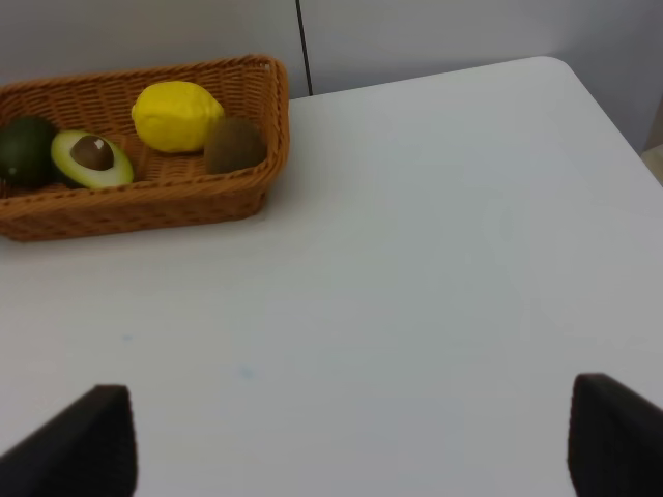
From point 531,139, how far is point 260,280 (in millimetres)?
285

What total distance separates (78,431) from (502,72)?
0.633 m

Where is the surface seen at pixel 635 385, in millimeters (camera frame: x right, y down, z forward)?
(53, 24, 112)

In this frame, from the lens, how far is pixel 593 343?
1.442 ft

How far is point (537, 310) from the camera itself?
46.1 centimetres

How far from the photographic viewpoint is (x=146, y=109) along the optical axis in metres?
0.566

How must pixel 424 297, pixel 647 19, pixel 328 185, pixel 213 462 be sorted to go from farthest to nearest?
pixel 647 19 > pixel 328 185 > pixel 424 297 > pixel 213 462

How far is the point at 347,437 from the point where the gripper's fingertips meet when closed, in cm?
30.5

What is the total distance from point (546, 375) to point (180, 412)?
0.249m

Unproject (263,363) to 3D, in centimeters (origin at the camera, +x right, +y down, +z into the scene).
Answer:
(-5.0, 8.2, 45.2)

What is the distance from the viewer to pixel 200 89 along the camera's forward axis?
578 millimetres

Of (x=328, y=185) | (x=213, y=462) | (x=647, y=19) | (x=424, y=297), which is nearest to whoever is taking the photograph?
(x=213, y=462)

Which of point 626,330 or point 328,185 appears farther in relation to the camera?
point 328,185

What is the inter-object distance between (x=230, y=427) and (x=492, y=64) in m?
0.473

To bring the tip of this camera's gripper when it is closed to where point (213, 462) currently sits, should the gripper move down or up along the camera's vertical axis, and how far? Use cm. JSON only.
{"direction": "down", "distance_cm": 10.7}

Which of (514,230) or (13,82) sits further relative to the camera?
(13,82)

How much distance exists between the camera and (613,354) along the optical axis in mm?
432

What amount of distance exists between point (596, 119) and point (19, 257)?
1.748ft

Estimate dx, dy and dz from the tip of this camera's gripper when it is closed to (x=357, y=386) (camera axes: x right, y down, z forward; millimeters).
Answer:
(14, 64, 313)

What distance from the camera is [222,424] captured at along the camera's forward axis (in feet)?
1.393

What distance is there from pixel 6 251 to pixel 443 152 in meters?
0.396

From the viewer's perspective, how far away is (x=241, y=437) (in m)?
0.417

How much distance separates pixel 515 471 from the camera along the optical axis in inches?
15.21

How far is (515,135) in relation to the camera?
592 mm

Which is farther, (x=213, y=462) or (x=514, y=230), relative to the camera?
(x=514, y=230)

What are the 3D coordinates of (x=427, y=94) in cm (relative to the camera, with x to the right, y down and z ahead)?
(9.6, -15.9, 64.7)

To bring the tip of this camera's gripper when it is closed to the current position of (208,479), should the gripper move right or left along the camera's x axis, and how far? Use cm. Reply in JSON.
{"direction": "left", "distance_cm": 8.1}
